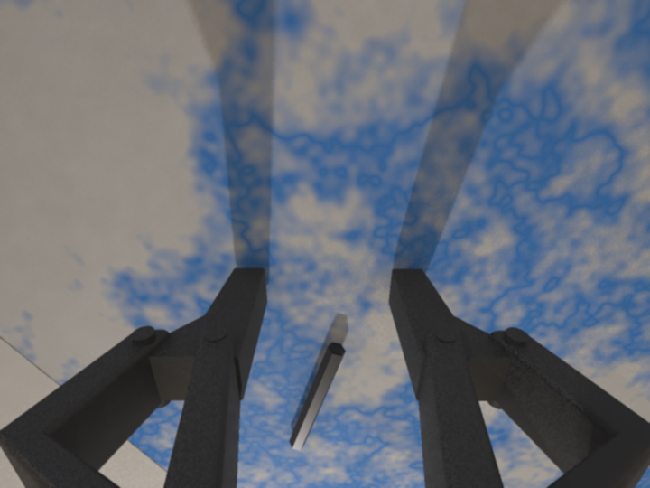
The 3D distance between the spot at pixel <351, 453> and the spot at pixel <37, 275> comes to 13.4cm.
Between the spot at pixel <350, 475> and the spot at pixel <37, 275>, the one that comes first in depth is the spot at pixel <37, 275>.
Comparing the spot at pixel <381, 468> and the spot at pixel <480, 150>, the smaller distance from the camera belongs to the spot at pixel <480, 150>.
